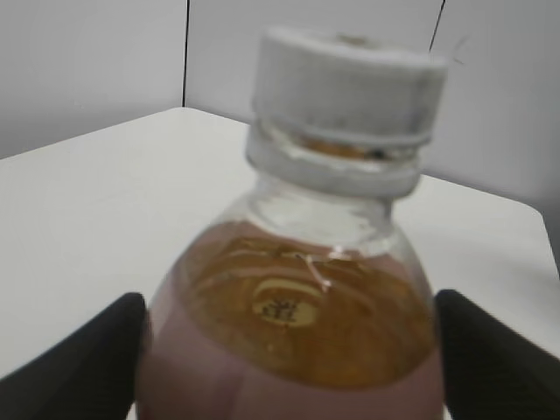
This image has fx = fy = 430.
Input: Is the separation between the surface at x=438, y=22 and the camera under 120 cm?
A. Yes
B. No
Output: A
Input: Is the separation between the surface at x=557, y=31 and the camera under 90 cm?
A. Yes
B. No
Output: A
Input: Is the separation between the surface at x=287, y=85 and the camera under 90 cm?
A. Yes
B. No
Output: A
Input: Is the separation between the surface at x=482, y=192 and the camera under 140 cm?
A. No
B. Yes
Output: B
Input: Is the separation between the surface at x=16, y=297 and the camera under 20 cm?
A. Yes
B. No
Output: B
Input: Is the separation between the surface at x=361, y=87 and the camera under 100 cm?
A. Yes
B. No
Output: A
